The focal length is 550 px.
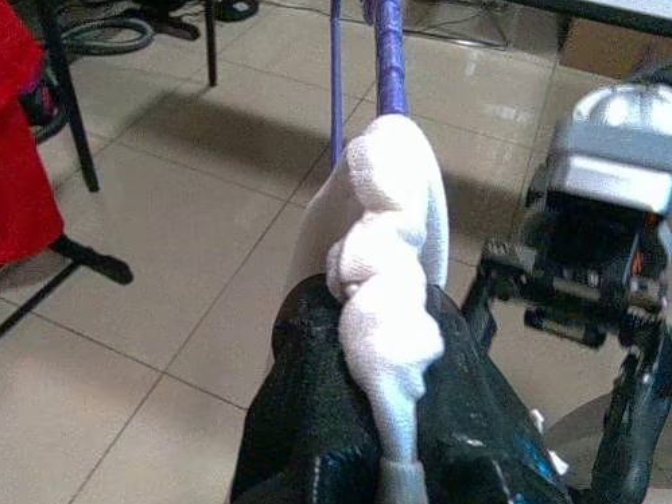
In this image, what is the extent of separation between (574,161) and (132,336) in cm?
100.6

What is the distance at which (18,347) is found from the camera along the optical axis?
3.330 ft

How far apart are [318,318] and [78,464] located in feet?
3.256

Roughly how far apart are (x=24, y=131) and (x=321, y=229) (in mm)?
965

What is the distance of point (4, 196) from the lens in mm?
920

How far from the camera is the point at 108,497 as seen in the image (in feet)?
2.847

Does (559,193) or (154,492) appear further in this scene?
(154,492)

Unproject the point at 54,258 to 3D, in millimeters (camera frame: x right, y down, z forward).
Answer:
(-610, 14, 1159)

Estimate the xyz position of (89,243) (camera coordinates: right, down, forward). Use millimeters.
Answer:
(-550, -19, 1198)

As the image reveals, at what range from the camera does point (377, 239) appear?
0.232 ft

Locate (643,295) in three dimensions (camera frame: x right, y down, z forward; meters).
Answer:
(0.109, 0.016, 0.195)

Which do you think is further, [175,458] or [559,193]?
[175,458]

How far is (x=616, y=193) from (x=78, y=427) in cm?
97.7

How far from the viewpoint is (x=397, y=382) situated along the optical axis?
61 millimetres

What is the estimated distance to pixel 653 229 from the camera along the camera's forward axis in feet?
0.634

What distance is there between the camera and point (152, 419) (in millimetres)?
953

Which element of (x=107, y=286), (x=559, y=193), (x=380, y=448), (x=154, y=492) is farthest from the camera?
(x=107, y=286)

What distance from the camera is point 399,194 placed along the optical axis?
7.2 centimetres

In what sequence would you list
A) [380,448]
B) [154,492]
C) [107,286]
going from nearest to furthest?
[380,448]
[154,492]
[107,286]

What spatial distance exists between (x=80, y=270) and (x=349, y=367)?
1215mm

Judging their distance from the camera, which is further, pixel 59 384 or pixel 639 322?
pixel 59 384

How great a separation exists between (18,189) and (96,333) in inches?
12.08

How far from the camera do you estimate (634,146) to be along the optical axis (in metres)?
0.195
